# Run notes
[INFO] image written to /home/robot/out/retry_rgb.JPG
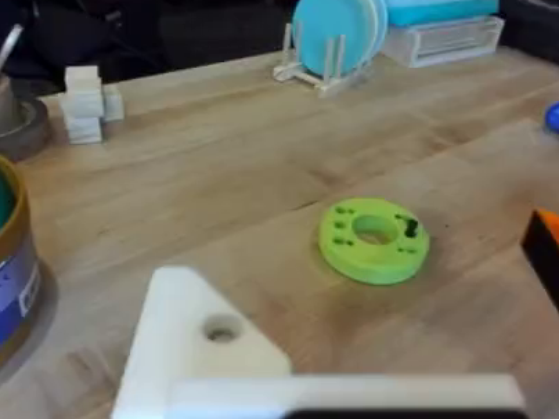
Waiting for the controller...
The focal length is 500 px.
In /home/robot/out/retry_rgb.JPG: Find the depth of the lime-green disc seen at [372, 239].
Close to 16.8 in.

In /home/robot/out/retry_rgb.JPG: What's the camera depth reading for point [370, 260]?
Close to 15.2 in.

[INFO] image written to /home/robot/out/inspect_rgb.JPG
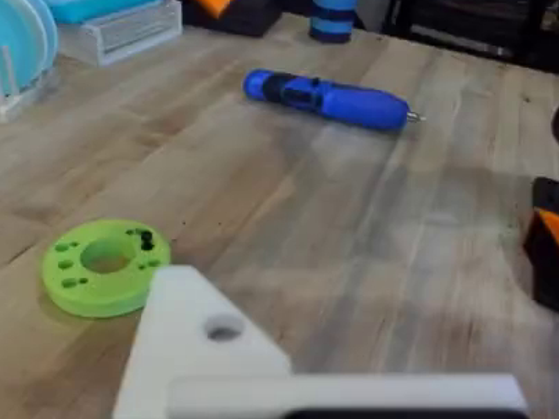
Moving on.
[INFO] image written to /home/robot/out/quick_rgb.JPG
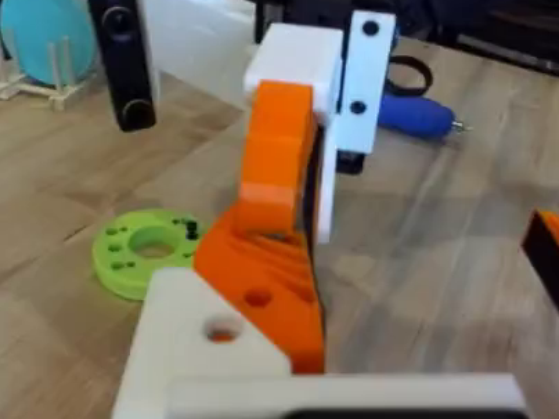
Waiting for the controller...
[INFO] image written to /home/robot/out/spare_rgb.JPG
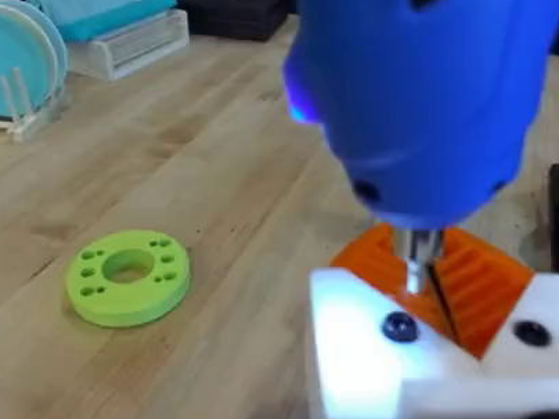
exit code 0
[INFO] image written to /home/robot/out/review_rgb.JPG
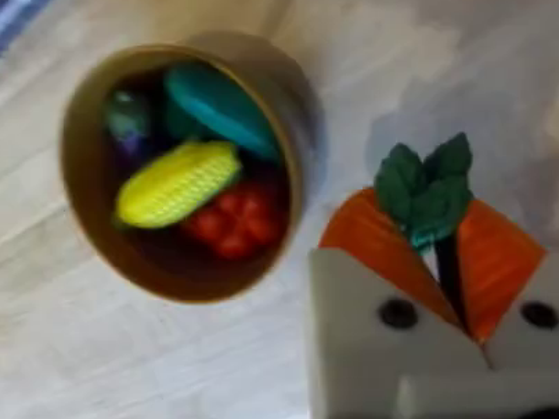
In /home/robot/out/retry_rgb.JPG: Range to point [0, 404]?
About 11.9 in.

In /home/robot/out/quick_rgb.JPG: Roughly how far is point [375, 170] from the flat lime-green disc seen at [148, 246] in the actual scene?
10.3 in or so.

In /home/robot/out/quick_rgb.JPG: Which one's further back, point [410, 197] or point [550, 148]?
Point [550, 148] is the more distant one.

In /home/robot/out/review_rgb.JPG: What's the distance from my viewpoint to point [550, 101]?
I'd estimate 12.2 in.

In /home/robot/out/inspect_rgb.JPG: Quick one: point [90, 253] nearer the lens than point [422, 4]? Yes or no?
Yes.

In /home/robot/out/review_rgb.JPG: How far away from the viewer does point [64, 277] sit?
Around 17.4 in.

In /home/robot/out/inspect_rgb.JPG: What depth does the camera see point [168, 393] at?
Around 4.3 in.

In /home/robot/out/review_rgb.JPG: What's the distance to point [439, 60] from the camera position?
Roughly 12.8 in.

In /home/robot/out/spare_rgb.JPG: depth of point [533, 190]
It's about 20.3 in away.

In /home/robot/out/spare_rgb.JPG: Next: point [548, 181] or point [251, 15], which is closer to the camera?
The closer one is point [548, 181].

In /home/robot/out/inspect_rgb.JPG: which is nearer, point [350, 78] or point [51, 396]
Point [51, 396] is closer to the camera.

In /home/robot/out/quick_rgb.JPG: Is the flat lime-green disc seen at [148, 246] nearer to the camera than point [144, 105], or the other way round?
Going with point [144, 105].

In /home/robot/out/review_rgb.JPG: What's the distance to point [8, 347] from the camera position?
The camera is 18.6 in from point [8, 347].

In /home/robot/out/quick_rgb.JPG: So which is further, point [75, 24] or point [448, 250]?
That's point [75, 24].

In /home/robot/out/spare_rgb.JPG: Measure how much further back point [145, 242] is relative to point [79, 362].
Point [145, 242] is 2.6 in farther back.

